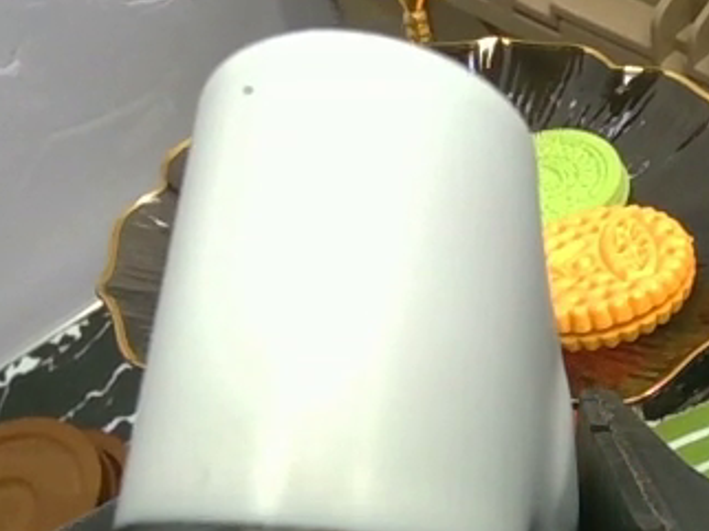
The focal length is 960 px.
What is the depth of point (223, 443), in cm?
9.4
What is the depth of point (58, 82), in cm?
57.5
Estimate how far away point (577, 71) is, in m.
0.292
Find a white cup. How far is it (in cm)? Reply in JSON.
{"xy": [353, 291], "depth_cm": 10.2}
